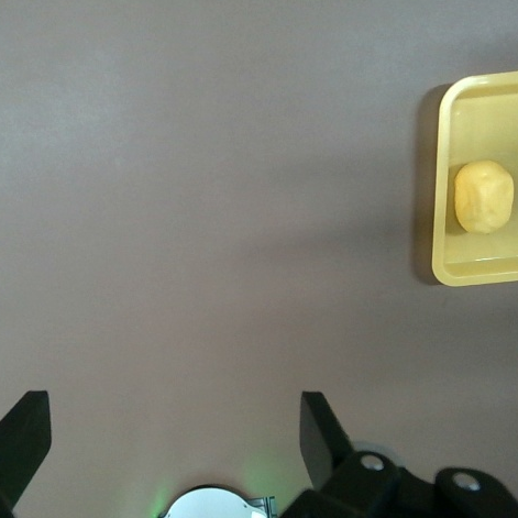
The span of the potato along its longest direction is 3 in.
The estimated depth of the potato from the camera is 20 in.
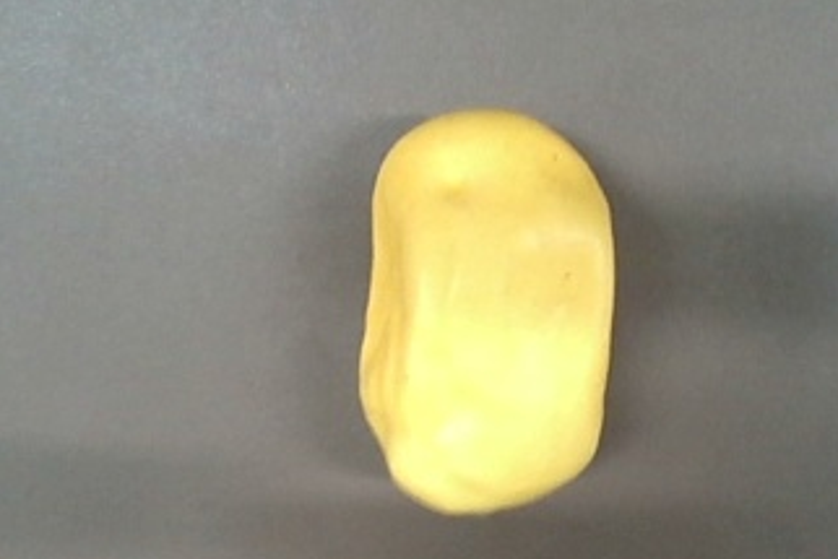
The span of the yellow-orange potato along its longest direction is 3 in.
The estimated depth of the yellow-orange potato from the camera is 7 in.
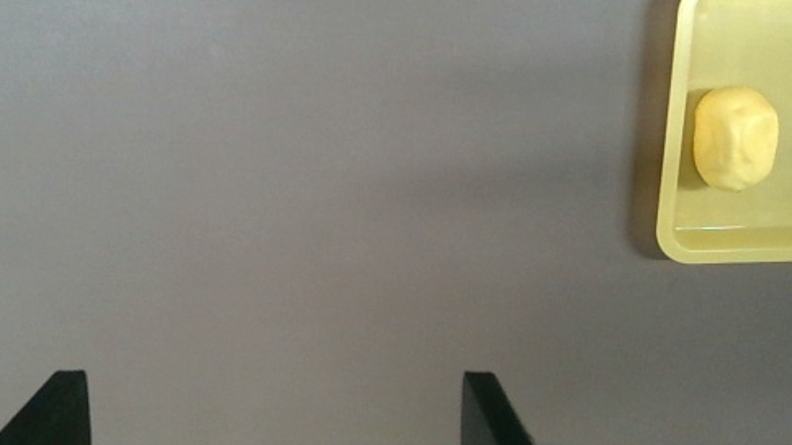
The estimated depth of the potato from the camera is 21 in.
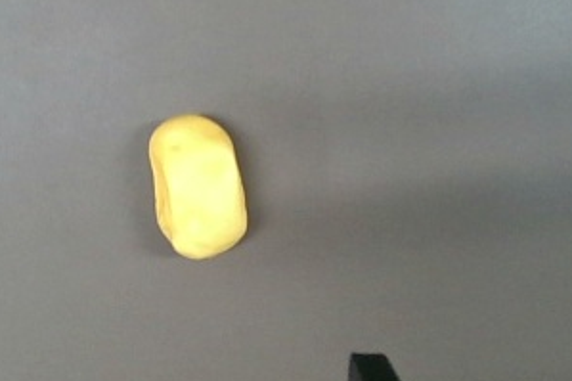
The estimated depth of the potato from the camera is 17 in.
